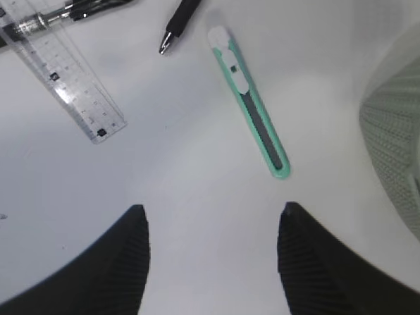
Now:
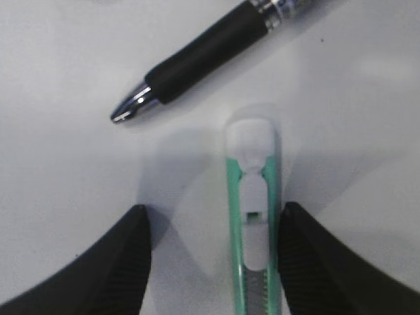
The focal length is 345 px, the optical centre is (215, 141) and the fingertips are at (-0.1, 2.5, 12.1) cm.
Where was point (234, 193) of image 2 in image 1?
[221, 62]
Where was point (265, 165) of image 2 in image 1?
[228, 44]
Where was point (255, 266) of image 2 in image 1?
[244, 91]
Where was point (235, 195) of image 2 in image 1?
[222, 63]
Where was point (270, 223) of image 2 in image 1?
[242, 69]
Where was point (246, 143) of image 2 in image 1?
[217, 37]
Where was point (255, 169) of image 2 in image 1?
[225, 47]
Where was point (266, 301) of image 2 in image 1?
[258, 110]
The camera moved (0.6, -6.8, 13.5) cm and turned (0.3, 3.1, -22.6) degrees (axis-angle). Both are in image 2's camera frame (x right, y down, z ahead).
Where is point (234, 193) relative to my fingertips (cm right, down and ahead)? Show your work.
Same point in image 1: (221, 62)
Lens distortion: small
With the camera's turn undone = (221, 62) rotated by (-0.3, -3.1, 22.6) degrees = (232, 69)
Disparity in y = 69 - 193 = -124 px
Pixels from centre = 69 - 141 = -72 px
Depth = (focal length * move down - pixels from centre * move ahead) / disparity = (345 * (-6.8) - (-72) * 13.5) / (-124) = (-2346 - (-972)) / (-124) = -1374 / (-124) = 11.1 cm
Right of the camera = (x - centre x) * depth / focal length = (234 - 215) * 11.1 / 345 = 0.6 cm
Down from the camera = (y - centre y) * depth / focal length = (193 - 141) * 11.1 / 345 = 1.7 cm
From the fingertips = (right, down, depth) - fingertips = (0.6, 1.7, 11.1) - (-0.1, 2.5, 12.1) = (0.7, -0.8, -1.0) cm
Between the fingers? maybe
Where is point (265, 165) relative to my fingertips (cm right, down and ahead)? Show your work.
Same point in image 1: (228, 44)
Lens distortion: small
With the camera's turn undone = (228, 44) rotated by (-0.3, -3.1, 22.6) degrees = (246, 55)
Disparity in y = 55 - 165 = -110 px
Pixels from centre = 55 - 141 = -86 px
Depth = (focal length * move down - pixels from centre * move ahead) / disparity = (345 * (-6.8) - (-86) * 13.5) / (-110) = (-2346 - (-1161)) / (-110) = -1185 / (-110) = 10.8 cm
Right of the camera = (x - centre x) * depth / focal length = (265 - 215) * 10.8 / 345 = 1.6 cm
Down from the camera = (y - centre y) * depth / focal length = (165 - 141) * 10.8 / 345 = 0.8 cm
From the fingertips = (right, down, depth) - fingertips = (1.6, 0.8, 10.8) - (-0.1, 2.5, 12.1) = (1.7, -1.7, -1.3) cm
Between the fingers? no
